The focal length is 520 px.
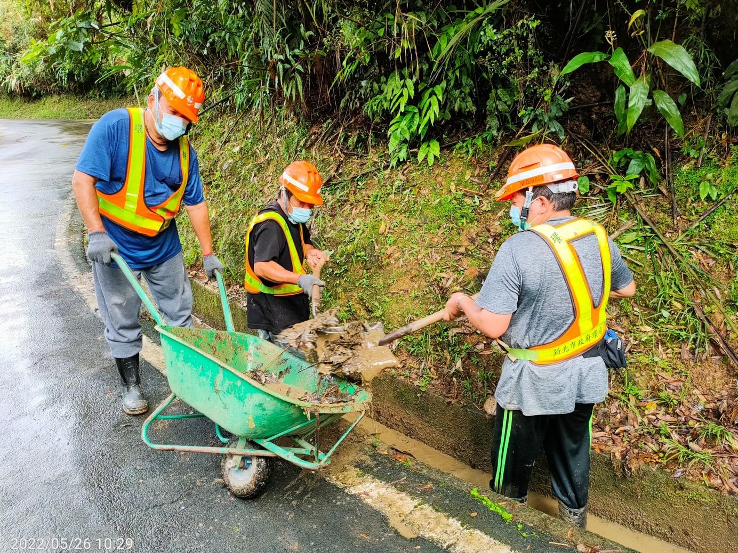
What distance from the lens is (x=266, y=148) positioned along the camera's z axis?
7.15 meters

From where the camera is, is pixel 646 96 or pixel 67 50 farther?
pixel 67 50

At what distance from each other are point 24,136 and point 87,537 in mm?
20534

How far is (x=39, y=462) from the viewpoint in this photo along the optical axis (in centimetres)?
350

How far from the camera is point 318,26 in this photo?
17.6 feet

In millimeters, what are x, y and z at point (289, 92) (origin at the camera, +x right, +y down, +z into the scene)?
(-928, -2156, 6147)

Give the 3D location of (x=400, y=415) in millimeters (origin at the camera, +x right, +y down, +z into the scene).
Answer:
(250, 1094, 4077)

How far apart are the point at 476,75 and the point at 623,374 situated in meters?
2.94

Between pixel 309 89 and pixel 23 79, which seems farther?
pixel 23 79

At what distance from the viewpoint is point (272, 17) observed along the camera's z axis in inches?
230

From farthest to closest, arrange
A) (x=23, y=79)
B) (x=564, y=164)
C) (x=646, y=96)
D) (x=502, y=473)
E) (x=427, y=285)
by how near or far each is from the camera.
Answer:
(x=23, y=79) → (x=427, y=285) → (x=646, y=96) → (x=502, y=473) → (x=564, y=164)

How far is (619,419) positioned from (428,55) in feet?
11.8

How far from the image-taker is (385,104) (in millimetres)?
5109

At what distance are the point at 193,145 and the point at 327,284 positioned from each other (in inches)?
207

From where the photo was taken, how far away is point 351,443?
3619 mm

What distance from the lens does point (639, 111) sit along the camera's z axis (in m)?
3.48

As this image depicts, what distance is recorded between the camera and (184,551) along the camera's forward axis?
2.78 m

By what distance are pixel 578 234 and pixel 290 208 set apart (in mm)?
1954

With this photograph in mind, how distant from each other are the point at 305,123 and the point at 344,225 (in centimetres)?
201

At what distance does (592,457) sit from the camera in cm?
319

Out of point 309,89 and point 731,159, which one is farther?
point 309,89

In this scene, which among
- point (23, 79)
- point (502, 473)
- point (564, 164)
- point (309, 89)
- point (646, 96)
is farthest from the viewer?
point (23, 79)

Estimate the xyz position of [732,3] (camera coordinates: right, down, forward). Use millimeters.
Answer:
(2694, -2021, 3840)
